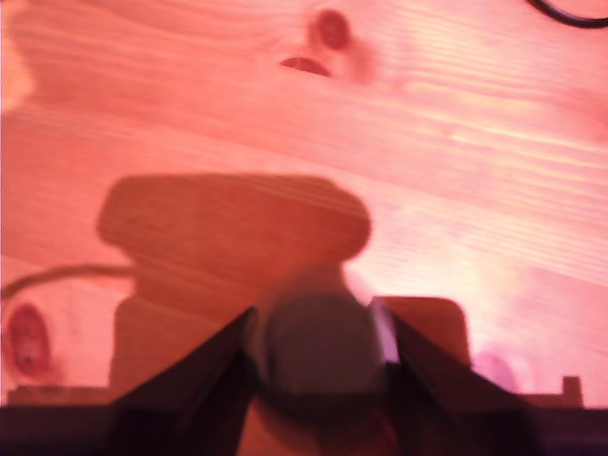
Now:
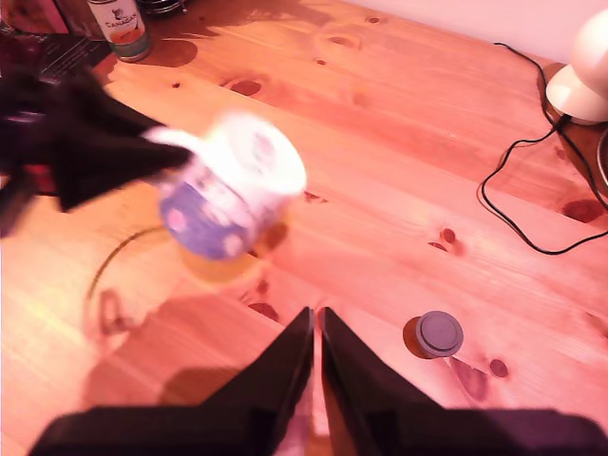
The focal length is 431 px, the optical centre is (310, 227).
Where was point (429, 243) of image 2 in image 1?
[287, 59]
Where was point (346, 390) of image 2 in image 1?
on the gripper
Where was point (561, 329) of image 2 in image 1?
out of view
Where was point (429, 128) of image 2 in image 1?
out of view
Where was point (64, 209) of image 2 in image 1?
out of view
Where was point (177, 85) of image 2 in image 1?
out of view
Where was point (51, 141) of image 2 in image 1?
out of view
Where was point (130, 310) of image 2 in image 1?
out of view
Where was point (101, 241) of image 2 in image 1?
out of view
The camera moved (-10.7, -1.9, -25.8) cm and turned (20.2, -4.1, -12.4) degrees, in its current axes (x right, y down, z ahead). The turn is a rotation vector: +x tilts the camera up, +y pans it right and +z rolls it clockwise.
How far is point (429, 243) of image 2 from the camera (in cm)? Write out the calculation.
In image 1: (287, 59)
Lens distortion: small
Corrected for the turn = (287, 59) rotated by (-20.2, 4.1, 12.4) degrees = (337, 220)
Parallax in x = 337 - 429 = -92 px
Pixels from centre = 337 - 310 = 27 px
Depth = (focal length × move right - pixels from centre × move ahead) / parallax = (431 × (-10.7) - 27 × (-25.8)) / (-92) = (-4611.7 - (-696.6)) / (-92) = -3915.1 / (-92) = 42.6 cm
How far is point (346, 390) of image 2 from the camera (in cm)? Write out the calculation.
In image 1: it moves with the camera, so can't triangulate
Depth ≈ 8.7 cm
